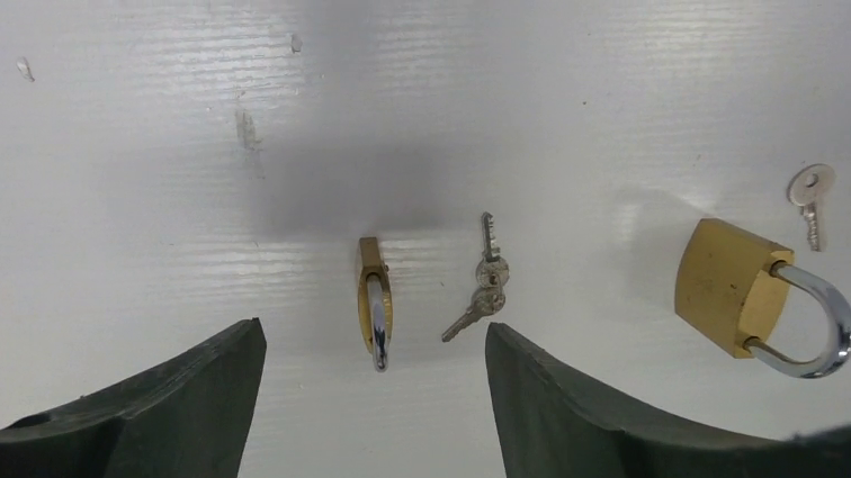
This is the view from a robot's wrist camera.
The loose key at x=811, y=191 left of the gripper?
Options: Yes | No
No
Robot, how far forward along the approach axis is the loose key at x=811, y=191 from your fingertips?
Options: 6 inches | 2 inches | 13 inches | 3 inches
3 inches
